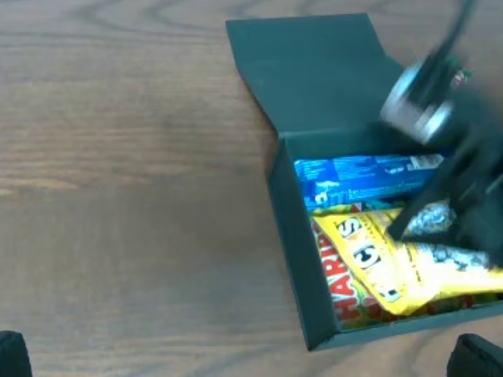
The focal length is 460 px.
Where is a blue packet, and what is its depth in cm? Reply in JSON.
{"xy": [348, 180], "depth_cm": 44.5}
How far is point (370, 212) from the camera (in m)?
0.43
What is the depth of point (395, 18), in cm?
62.7
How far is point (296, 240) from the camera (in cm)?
41.5
